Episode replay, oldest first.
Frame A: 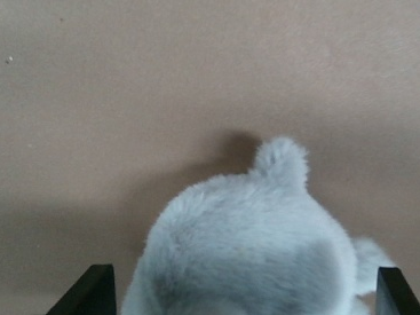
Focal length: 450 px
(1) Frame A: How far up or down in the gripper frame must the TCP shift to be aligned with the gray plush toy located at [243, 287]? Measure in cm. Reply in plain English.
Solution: According to the wrist camera, the gray plush toy located at [243, 287] sits relative to the claw's center line at 1.2 cm up.
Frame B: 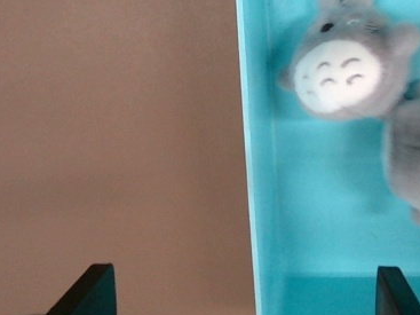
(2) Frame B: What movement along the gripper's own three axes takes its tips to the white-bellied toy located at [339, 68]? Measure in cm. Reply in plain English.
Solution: Along the gripper's own axes, the white-bellied toy located at [339, 68] is offset from the fingertips by 5.6 cm to the right, 8.8 cm up and 15.7 cm forward.
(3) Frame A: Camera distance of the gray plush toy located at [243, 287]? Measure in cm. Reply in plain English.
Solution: The distance from the camera to the gray plush toy located at [243, 287] comes out to 14.2 cm.
